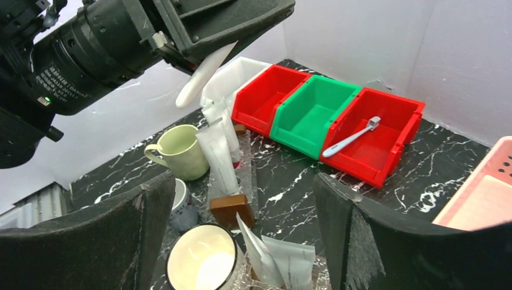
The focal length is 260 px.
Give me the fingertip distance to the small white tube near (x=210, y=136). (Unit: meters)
approx. 0.243 metres
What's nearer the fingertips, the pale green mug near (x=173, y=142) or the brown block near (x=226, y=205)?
the brown block
